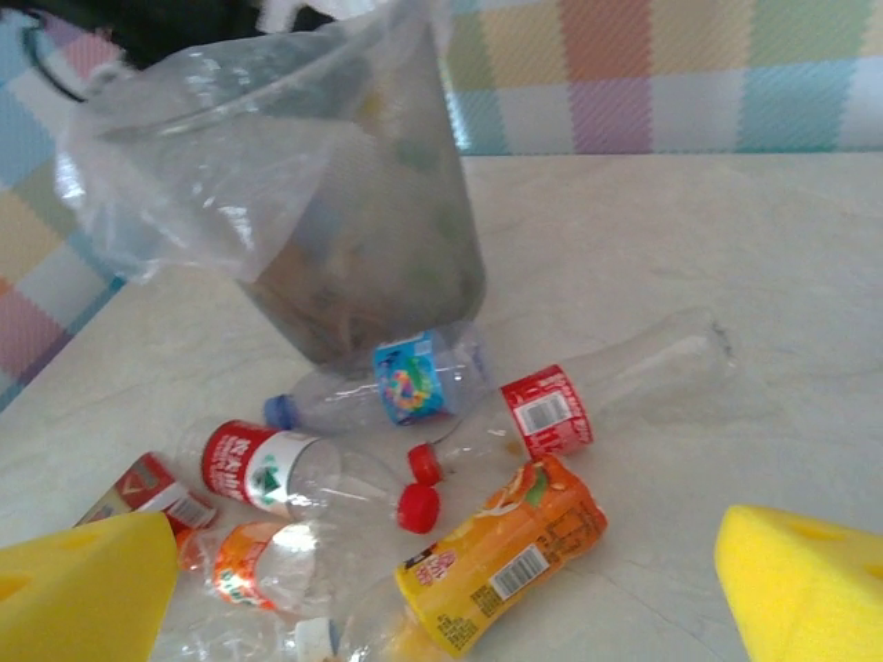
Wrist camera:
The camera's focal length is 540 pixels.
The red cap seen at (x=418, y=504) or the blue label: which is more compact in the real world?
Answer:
red cap
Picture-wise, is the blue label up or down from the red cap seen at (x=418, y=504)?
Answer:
up
